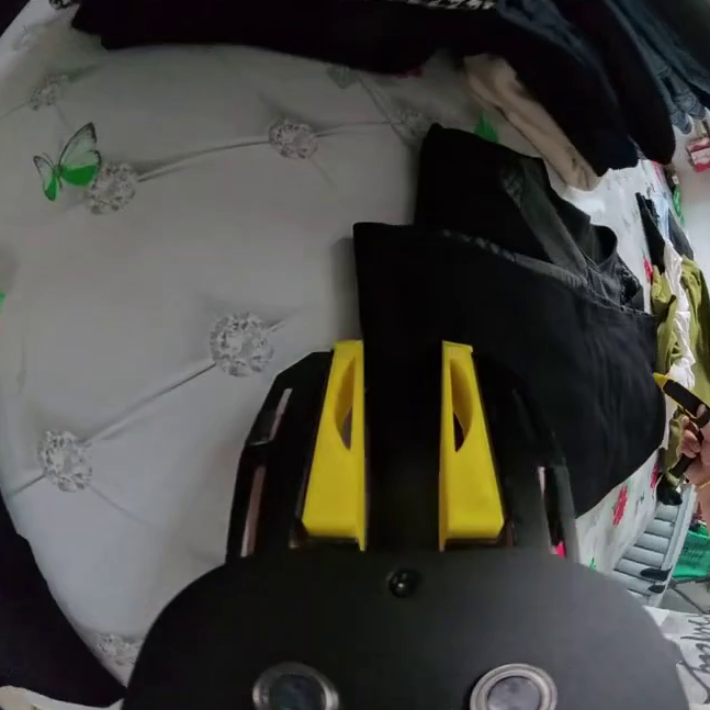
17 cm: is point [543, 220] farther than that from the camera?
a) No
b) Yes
b
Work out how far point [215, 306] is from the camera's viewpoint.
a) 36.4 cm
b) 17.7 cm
b
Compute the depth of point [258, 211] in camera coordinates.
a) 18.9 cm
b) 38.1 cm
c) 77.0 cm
a
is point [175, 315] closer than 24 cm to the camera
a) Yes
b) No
a
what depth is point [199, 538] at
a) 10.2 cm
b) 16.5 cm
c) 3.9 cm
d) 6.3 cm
b
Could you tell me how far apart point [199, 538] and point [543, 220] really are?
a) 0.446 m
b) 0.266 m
a
